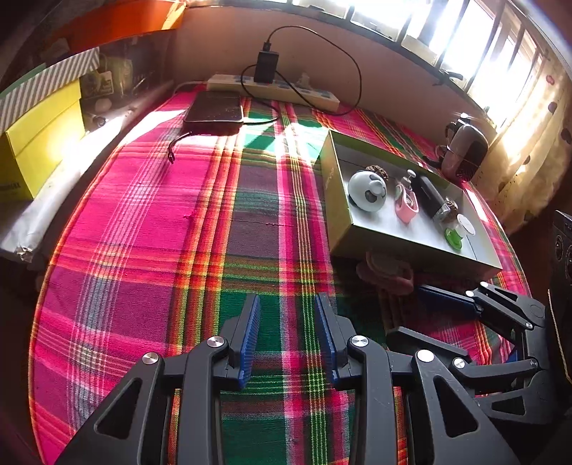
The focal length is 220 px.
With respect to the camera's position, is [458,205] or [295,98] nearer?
[458,205]

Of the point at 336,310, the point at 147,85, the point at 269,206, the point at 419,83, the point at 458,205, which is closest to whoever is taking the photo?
the point at 336,310

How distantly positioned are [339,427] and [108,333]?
0.488 ft

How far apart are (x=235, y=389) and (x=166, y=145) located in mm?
237

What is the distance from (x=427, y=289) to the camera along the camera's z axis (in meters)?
0.137

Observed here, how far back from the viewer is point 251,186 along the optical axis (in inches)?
7.44

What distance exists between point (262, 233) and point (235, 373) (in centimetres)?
11.0

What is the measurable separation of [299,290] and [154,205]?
13.0cm

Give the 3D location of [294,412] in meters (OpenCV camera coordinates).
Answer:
(0.005, 0.094, 0.096)

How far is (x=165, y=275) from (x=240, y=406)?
0.298 ft

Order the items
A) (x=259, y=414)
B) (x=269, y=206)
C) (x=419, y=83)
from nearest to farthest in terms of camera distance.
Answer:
(x=259, y=414)
(x=269, y=206)
(x=419, y=83)

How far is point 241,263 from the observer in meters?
0.144

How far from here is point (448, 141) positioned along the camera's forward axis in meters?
0.352

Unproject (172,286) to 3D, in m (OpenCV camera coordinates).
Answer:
(-0.070, 0.027, 0.122)

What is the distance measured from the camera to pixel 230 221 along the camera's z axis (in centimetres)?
16.1

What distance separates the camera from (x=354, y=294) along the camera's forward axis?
0.150 m

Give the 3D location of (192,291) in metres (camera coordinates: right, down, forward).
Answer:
(-0.057, 0.030, 0.124)

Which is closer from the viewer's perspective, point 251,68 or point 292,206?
point 292,206

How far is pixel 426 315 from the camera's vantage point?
153mm

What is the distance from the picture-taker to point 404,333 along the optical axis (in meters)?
0.104

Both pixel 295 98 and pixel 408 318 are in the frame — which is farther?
pixel 295 98

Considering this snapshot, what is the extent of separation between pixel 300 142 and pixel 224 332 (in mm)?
238

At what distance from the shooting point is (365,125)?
0.382m
